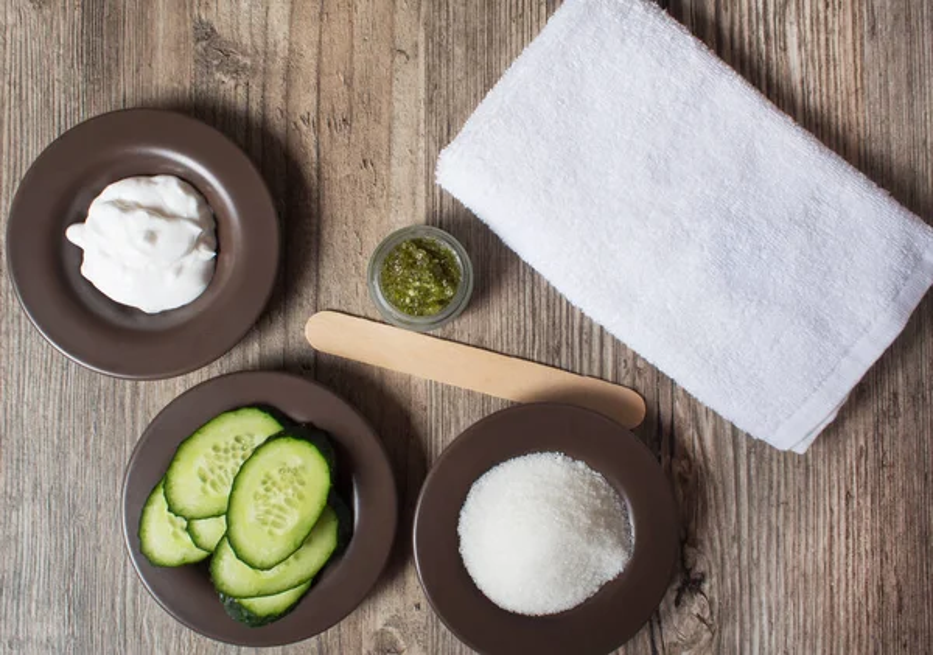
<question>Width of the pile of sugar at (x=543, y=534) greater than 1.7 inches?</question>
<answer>yep</answer>
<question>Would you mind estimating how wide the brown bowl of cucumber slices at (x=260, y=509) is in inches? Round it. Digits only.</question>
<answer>5</answer>
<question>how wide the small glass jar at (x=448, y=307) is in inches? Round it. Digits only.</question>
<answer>2</answer>
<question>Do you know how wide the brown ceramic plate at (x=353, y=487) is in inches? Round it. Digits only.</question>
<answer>5</answer>
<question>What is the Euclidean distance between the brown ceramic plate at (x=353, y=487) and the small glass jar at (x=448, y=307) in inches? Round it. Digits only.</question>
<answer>3</answer>
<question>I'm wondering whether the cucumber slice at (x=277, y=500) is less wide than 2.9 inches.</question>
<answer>yep</answer>
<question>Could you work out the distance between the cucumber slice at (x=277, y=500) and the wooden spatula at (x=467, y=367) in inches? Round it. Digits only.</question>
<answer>4</answer>
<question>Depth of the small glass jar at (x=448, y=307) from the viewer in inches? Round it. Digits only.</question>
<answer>21</answer>
